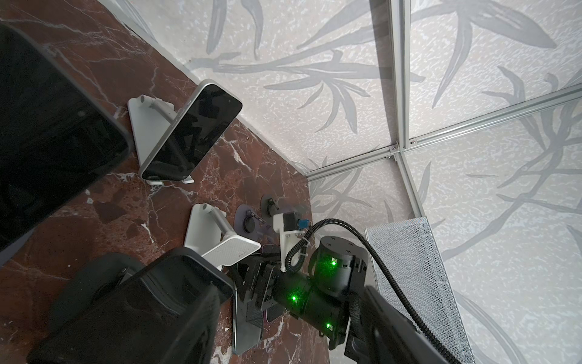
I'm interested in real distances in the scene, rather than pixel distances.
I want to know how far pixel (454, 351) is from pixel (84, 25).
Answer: ~95.1 cm
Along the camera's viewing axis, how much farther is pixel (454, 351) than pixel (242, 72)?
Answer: ~7.5 cm
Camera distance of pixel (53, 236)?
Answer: ~19.4 cm
